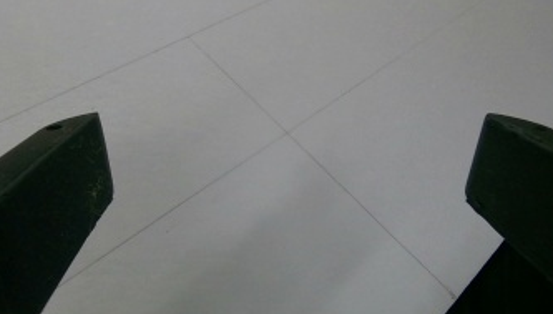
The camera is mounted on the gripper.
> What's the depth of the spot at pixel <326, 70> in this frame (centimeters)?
About 22.0 cm
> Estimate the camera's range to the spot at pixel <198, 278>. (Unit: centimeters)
About 14.9 cm
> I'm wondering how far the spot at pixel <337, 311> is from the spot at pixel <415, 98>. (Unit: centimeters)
About 13.2 cm
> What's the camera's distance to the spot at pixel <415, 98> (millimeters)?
About 216 mm
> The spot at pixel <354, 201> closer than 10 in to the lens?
Yes
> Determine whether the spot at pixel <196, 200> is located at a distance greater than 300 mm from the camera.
No
